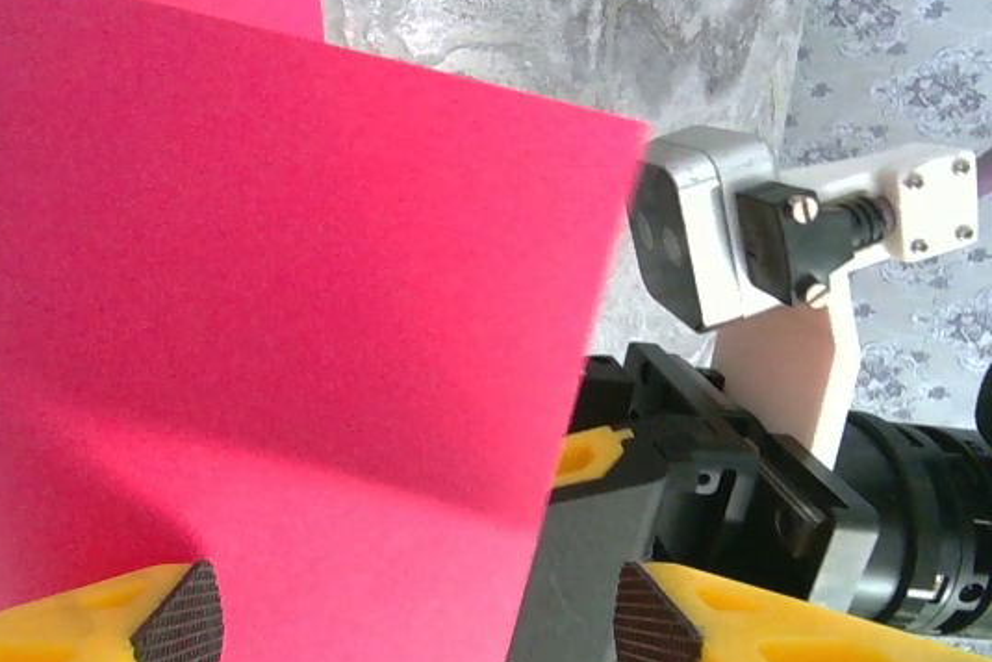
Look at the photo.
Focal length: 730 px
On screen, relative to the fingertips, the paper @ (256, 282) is higher.
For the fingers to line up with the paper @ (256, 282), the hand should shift 0.7 in left.
